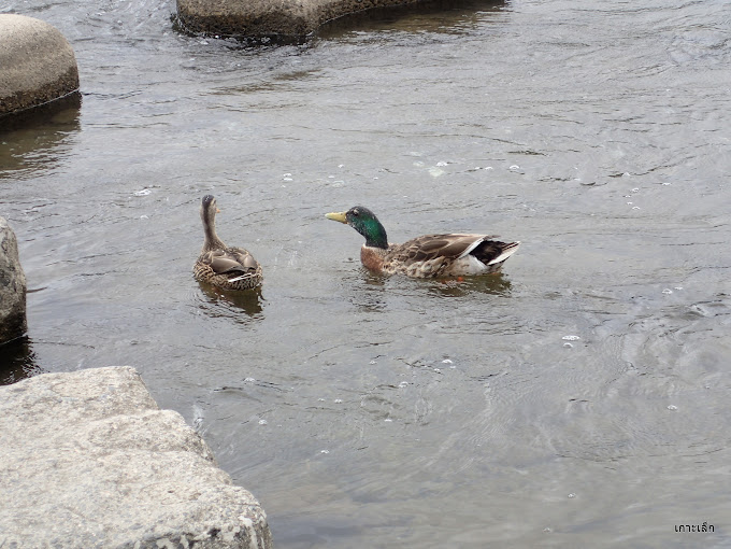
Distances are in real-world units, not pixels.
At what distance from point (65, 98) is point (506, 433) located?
9.51m

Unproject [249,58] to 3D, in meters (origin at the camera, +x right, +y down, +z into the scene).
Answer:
(-1.73, -3.23, 14.12)

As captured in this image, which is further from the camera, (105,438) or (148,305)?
(148,305)

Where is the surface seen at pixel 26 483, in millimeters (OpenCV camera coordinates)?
(-1403, 865, 3902)

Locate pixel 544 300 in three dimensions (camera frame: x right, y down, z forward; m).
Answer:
(1.38, 0.20, 7.28)

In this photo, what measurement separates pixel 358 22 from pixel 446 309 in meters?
9.56

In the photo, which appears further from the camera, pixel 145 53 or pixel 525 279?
pixel 145 53

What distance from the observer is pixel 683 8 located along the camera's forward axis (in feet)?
50.8

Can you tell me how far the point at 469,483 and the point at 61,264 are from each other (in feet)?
15.2

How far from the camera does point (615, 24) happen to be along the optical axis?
14930 millimetres

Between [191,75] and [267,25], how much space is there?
2.01 meters

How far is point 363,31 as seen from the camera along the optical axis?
1519 cm

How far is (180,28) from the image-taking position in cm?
1551

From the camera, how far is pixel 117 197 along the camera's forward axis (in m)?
9.52

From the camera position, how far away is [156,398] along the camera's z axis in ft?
19.6

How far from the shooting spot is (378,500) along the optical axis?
480 cm

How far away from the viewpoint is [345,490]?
489 cm

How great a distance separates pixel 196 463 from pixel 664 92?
31.0 ft

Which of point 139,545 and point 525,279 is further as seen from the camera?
point 525,279

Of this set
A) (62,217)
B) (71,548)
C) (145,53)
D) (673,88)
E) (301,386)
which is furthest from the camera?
(145,53)

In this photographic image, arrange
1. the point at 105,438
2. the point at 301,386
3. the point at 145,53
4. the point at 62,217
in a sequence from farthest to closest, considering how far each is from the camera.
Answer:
1. the point at 145,53
2. the point at 62,217
3. the point at 301,386
4. the point at 105,438

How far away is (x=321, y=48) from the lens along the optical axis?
47.2ft

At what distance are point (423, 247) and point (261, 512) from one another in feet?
14.5
